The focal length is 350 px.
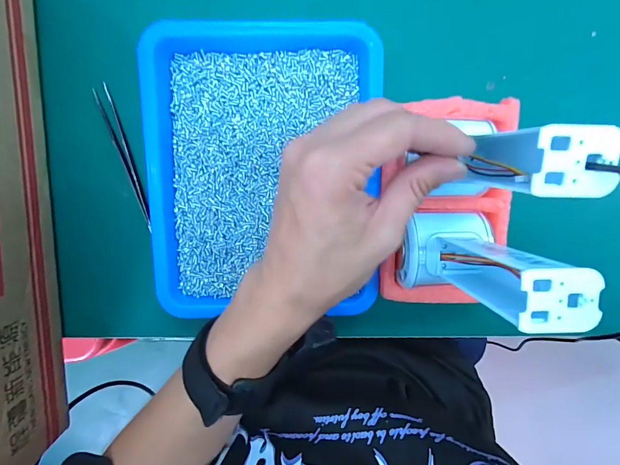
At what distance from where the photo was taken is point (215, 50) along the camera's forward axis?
0.26 m

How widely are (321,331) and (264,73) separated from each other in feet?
0.64

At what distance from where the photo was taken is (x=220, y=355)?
0.20 m

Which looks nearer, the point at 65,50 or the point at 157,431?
the point at 157,431

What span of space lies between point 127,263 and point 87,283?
0.04 metres

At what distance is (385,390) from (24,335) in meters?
0.30

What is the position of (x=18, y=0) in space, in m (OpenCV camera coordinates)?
(-0.205, -0.164, 0.246)

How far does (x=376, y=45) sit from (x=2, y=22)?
25.3 centimetres

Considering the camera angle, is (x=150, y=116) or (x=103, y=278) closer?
(x=150, y=116)

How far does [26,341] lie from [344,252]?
10.20 inches

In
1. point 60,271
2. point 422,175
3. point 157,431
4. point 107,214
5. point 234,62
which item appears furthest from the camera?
point 107,214

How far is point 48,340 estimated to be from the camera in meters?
0.28

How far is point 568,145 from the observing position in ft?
0.41

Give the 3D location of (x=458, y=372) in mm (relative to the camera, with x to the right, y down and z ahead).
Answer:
(162, 153, 380)

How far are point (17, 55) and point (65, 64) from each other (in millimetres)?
37

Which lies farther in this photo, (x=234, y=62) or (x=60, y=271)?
(x=60, y=271)

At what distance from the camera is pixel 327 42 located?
257 millimetres

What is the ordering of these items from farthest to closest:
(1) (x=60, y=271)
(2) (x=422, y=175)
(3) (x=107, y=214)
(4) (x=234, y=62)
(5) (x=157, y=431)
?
(3) (x=107, y=214) > (1) (x=60, y=271) > (4) (x=234, y=62) > (5) (x=157, y=431) > (2) (x=422, y=175)

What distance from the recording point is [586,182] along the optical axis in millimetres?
128

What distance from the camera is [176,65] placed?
0.27m

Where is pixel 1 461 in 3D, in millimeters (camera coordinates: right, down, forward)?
(-211, 157, 238)

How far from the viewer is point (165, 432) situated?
0.24 m

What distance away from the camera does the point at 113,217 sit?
0.34m
